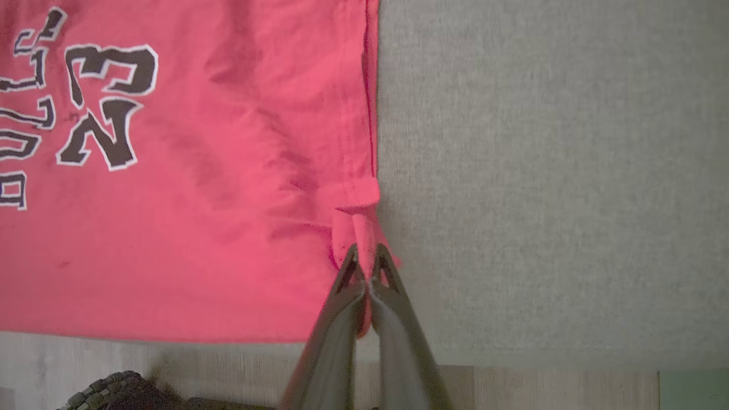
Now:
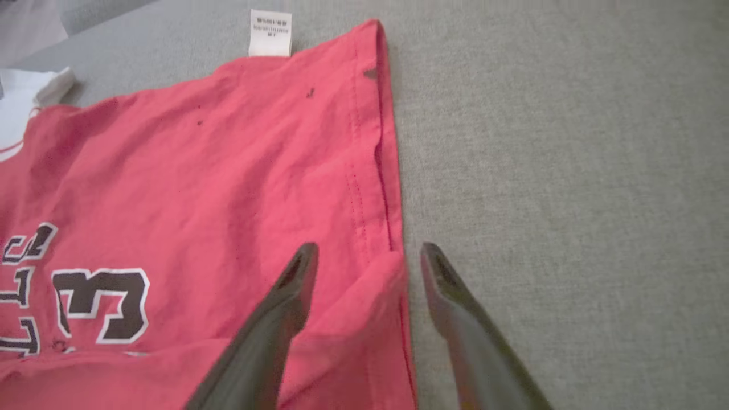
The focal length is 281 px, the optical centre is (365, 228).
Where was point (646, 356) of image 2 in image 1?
[564, 112]
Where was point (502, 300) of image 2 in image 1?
[457, 66]
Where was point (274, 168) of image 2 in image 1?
out of view
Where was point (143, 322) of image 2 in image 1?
[153, 85]
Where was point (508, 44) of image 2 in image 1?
out of view
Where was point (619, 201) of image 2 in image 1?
out of view
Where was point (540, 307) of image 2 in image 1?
[487, 72]
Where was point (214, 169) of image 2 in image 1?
out of view
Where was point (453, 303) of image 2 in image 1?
on the gripper
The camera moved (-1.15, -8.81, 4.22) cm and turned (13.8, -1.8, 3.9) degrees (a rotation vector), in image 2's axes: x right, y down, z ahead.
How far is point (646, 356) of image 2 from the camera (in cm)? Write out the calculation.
In image 1: (564, 112)
Lens distortion: too large to triangulate
Depth by eye ~ 11.5 cm
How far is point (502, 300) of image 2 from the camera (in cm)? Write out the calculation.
In image 1: (457, 66)
Lens distortion: small
Without the rotation = (457, 66) rotated by (-13.8, 1.8, -3.9) degrees = (449, 140)
Parallax in y = 140 - 300 = -160 px
Pixels from centre = 140 - 228 = -88 px
Depth = (focal length * move down - pixels from centre * move ahead) / parallax = (281 * (-8.81) - (-88) * 4.22) / (-160) = (-2475.61 - (-371.36)) / (-160) = -2104.25 / (-160) = 13.2 cm
